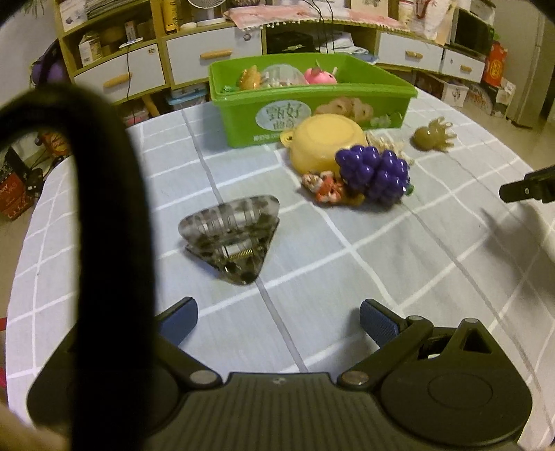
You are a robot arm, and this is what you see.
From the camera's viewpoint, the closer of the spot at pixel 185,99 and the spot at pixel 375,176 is the spot at pixel 375,176.
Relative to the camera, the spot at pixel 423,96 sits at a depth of forty-two centimetres.
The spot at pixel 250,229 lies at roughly seventeen centimetres from the camera.
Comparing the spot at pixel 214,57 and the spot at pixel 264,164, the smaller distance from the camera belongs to the spot at pixel 264,164.
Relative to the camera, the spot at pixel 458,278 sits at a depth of sixteen centimetres.
